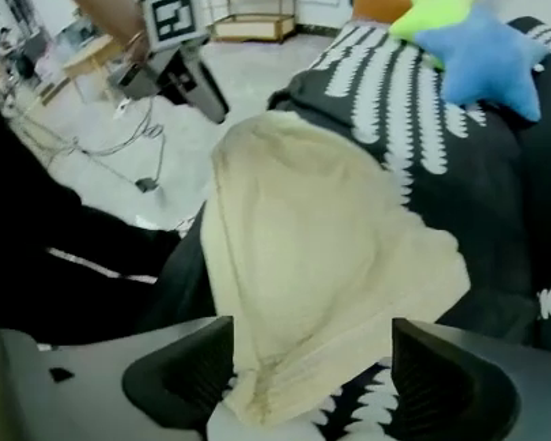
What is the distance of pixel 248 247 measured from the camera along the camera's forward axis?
0.23m

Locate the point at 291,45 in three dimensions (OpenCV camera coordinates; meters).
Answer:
(0.078, -1.369, 1.330)

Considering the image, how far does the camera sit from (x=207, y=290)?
0.23 m

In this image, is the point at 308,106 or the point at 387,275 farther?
the point at 308,106

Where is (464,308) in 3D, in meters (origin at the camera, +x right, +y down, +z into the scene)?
(0.223, 0.108, 0.173)

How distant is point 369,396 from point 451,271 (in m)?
0.16

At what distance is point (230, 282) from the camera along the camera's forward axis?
0.21 m

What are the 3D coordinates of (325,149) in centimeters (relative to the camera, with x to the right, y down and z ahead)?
(6.5, -9.6, 26.0)

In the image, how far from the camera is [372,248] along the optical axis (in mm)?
198

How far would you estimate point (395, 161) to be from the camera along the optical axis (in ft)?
0.92

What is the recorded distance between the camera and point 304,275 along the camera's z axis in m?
0.20

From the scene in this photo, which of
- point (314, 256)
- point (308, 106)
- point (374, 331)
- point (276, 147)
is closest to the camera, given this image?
point (374, 331)

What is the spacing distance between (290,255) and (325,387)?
13.7cm

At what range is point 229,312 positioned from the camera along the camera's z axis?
200 mm

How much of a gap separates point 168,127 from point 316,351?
1290mm

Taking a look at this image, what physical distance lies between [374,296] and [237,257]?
14.7 cm

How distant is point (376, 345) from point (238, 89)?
1328mm

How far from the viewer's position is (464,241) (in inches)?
8.29

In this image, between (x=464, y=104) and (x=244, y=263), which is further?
(x=464, y=104)

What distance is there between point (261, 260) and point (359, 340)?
125 mm

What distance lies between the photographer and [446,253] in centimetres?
17.9

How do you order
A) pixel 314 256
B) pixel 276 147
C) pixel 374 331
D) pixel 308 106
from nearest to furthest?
pixel 374 331 < pixel 314 256 < pixel 276 147 < pixel 308 106
